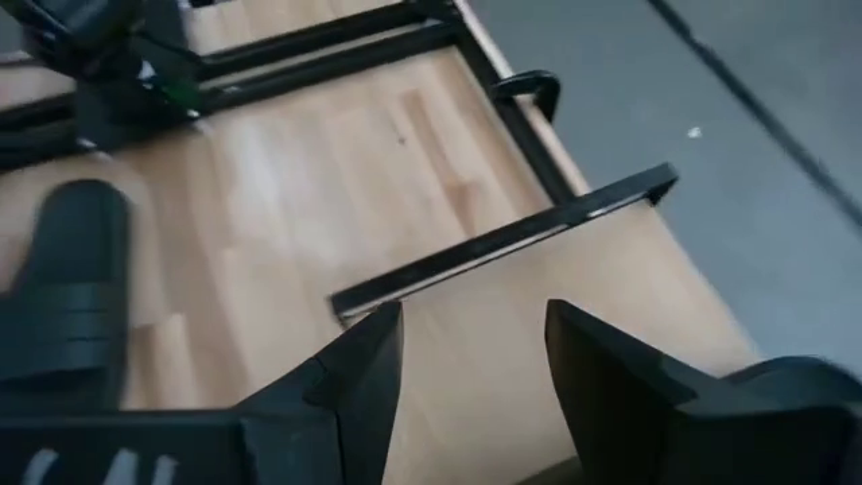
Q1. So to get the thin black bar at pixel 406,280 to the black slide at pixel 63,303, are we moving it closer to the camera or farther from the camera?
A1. farther

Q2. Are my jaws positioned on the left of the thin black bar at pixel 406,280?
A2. no

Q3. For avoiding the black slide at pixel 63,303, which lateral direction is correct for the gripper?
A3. right

